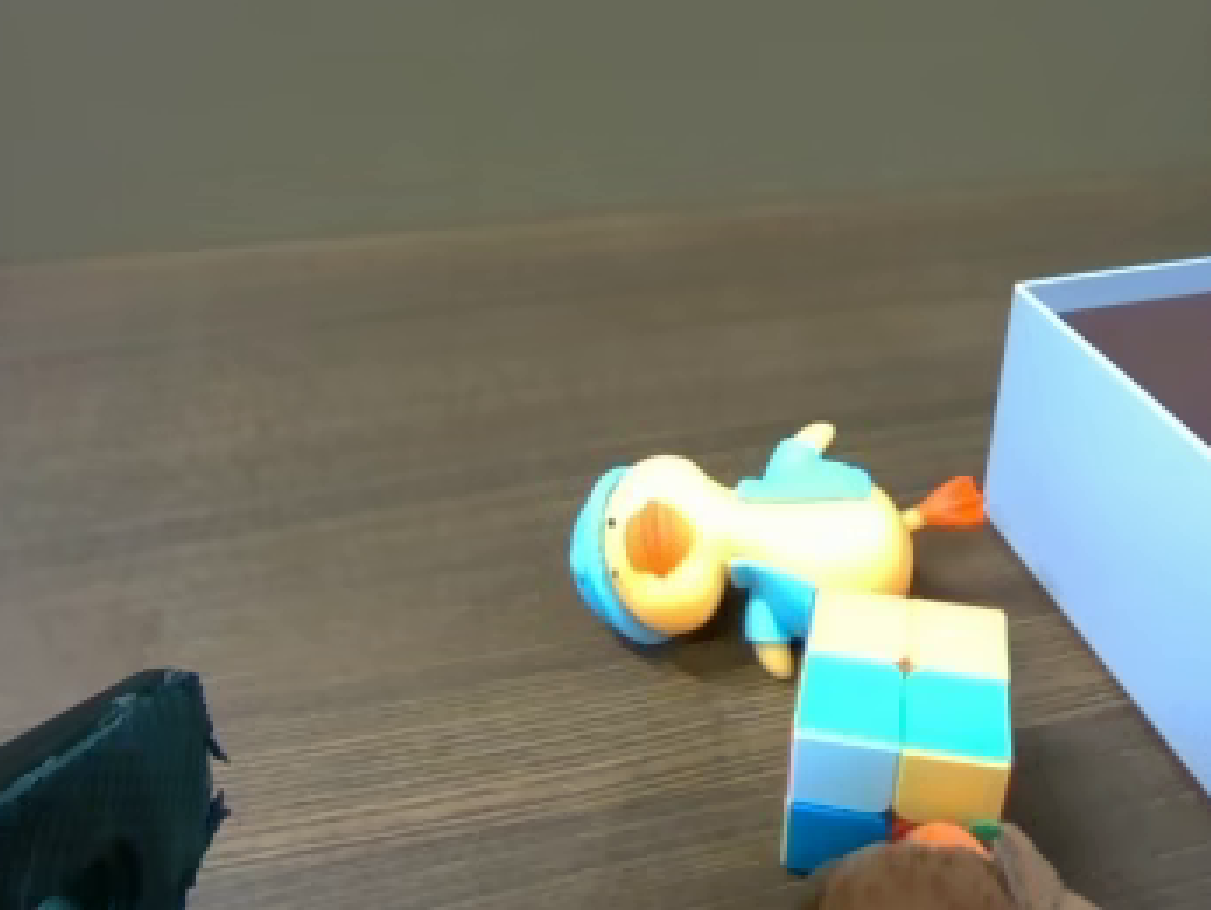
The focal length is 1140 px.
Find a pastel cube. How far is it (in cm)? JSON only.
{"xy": [957, 635], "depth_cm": 28.4}
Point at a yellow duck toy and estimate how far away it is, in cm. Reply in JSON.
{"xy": [785, 533], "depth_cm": 32.7}
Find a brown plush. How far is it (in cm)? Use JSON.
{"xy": [911, 897], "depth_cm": 20.7}
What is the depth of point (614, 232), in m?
0.608
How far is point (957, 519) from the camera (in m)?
0.349
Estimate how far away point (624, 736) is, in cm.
31.4
